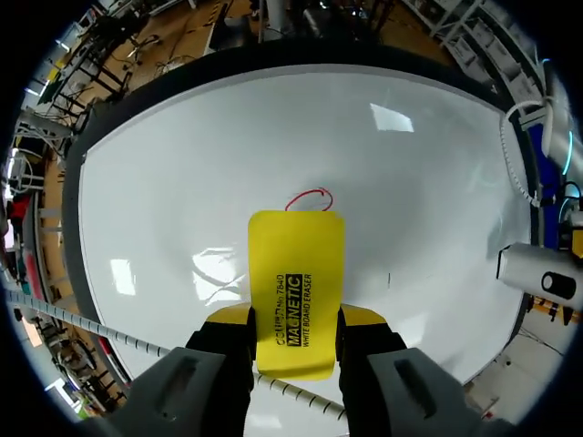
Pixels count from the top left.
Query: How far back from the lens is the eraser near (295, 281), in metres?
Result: 0.088 m
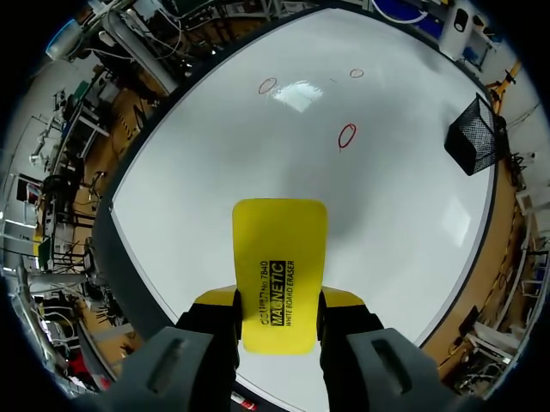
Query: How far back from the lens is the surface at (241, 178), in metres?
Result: 0.221 m
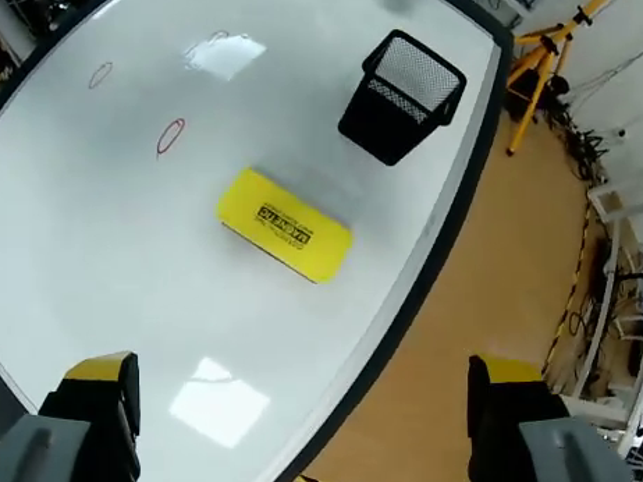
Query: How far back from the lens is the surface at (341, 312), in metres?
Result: 0.256 m
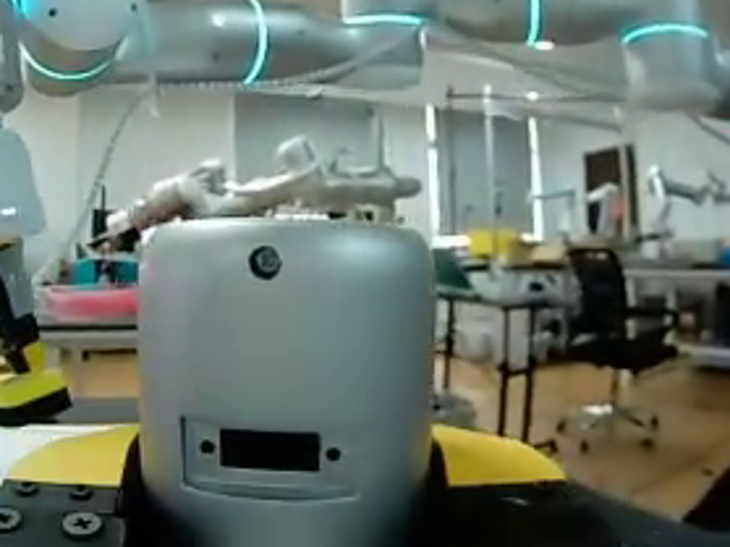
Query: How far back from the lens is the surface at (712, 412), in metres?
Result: 2.524 m
